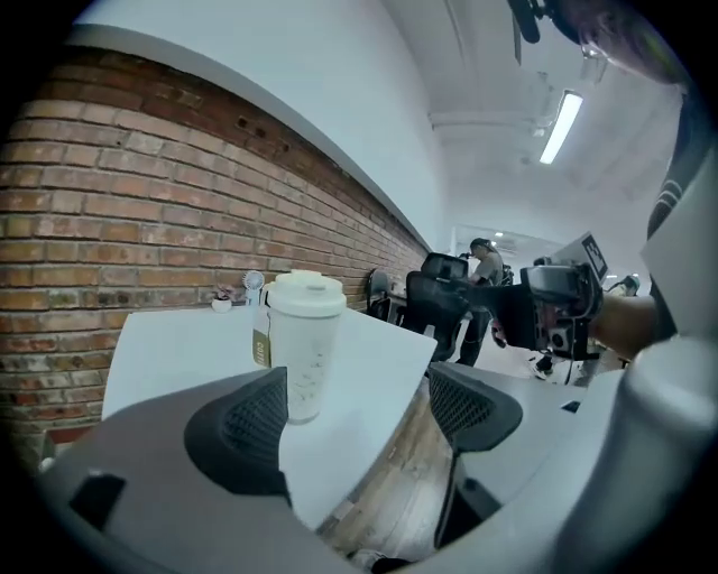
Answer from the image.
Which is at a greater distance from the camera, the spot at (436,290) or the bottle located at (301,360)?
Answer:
The spot at (436,290).
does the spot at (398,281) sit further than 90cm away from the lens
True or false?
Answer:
True.
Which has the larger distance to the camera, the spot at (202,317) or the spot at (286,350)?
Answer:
The spot at (202,317).
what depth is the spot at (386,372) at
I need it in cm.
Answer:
34cm.
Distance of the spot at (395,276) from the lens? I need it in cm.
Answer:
171cm.
